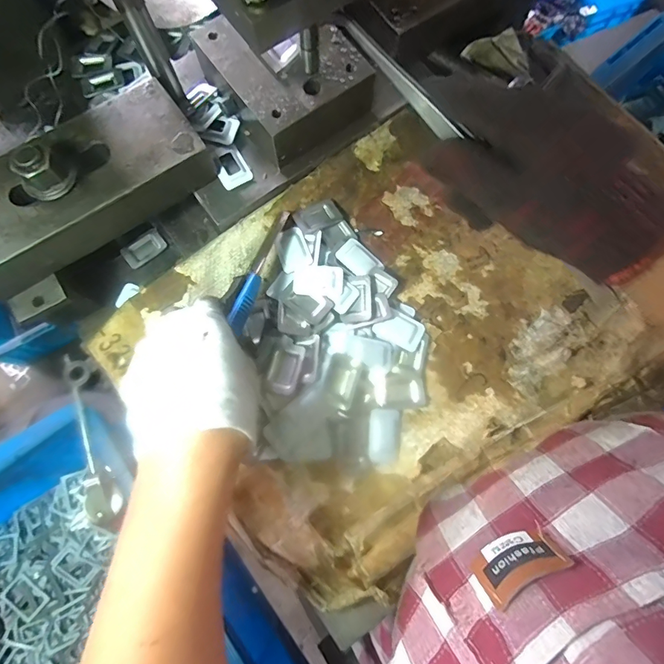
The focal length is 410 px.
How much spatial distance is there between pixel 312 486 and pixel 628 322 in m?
0.301

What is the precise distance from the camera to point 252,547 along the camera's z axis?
0.982 feet

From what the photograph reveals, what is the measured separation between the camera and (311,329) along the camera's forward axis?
330 mm

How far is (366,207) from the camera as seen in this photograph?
374mm

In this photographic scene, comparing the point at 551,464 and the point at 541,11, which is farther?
the point at 541,11

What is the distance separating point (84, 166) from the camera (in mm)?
310

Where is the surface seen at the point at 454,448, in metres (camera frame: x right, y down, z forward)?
(0.097, 0.093, 0.328)

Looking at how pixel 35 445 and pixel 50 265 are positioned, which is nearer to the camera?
pixel 50 265

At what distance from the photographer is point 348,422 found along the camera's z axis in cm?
32.1

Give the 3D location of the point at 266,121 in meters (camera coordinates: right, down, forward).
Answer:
(-0.051, -0.163, 0.318)

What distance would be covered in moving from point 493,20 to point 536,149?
0.272 meters

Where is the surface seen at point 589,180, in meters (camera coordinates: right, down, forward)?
(0.142, -0.083, 0.226)

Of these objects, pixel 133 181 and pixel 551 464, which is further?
pixel 133 181

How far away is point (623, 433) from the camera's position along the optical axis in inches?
10.01

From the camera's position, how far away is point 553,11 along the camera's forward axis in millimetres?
1204

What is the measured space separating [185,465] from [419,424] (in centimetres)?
18.9

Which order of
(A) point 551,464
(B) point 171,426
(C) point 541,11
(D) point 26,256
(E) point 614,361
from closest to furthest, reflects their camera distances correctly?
(B) point 171,426, (A) point 551,464, (D) point 26,256, (E) point 614,361, (C) point 541,11

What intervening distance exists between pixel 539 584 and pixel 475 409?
160mm

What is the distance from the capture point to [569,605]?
17.7cm

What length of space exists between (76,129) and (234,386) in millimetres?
242

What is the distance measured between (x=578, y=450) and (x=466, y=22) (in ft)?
1.325

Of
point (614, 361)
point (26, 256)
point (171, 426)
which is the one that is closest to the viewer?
point (171, 426)

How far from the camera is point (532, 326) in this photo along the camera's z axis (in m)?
0.356
